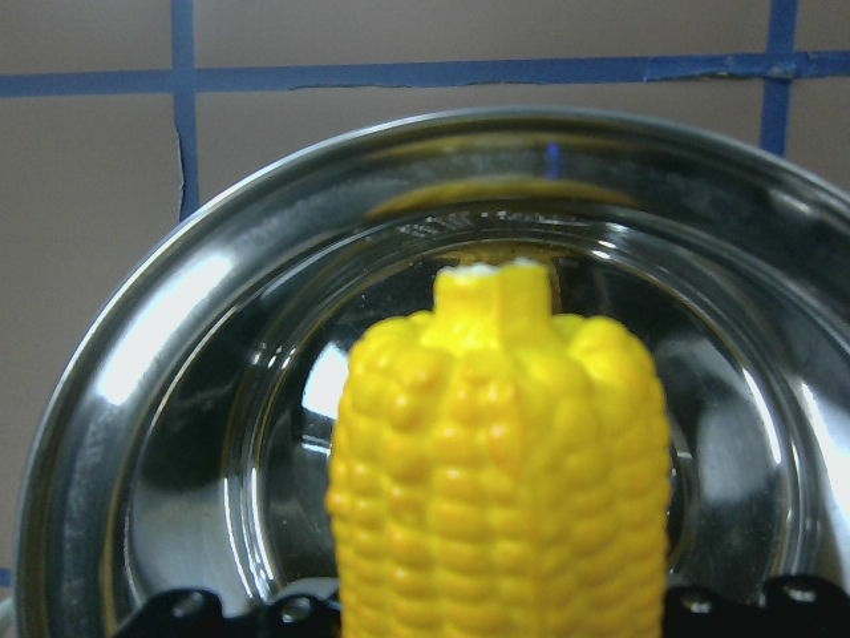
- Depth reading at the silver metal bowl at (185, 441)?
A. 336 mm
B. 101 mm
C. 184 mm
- C.
